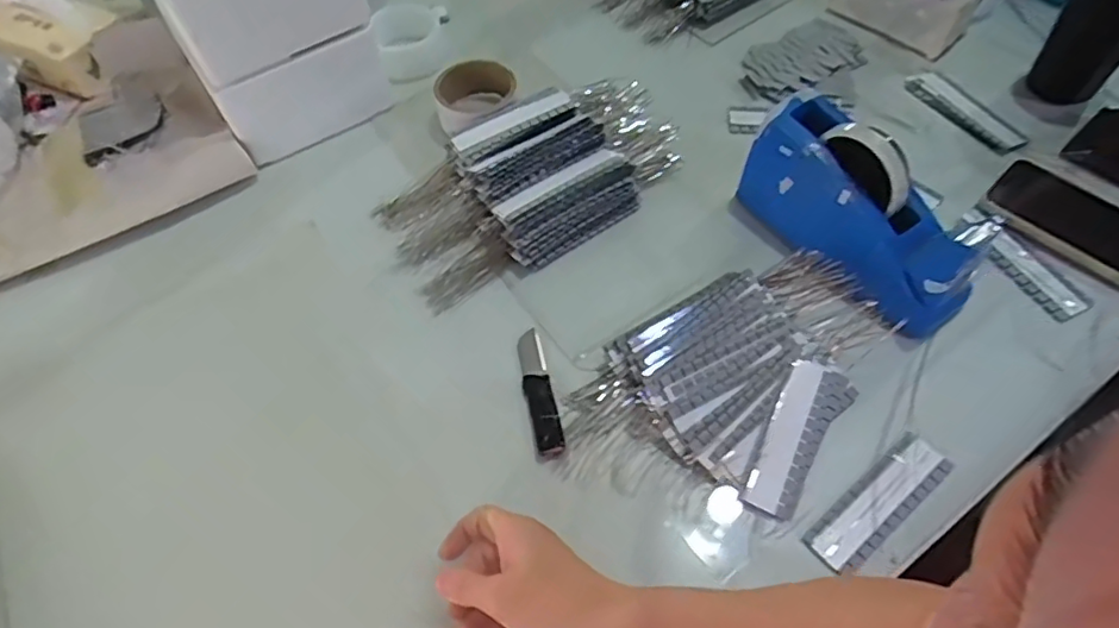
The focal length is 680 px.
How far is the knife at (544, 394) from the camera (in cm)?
55.2
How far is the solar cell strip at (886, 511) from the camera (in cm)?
49.3
